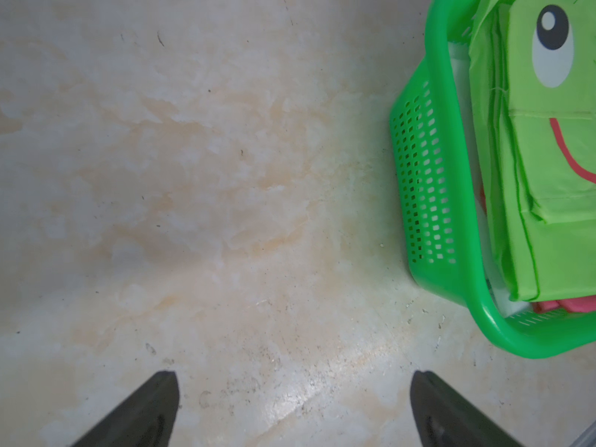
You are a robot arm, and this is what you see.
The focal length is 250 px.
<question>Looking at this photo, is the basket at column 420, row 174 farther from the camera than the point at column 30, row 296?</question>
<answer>Yes</answer>
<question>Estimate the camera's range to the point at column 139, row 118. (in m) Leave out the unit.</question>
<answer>0.191</answer>
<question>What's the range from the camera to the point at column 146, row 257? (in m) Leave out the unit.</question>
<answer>0.181</answer>
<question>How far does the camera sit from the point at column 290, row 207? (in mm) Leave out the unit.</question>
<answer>225</answer>
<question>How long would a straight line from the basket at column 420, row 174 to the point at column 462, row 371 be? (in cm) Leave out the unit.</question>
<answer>20.5</answer>
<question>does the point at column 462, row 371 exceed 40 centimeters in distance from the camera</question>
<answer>No</answer>
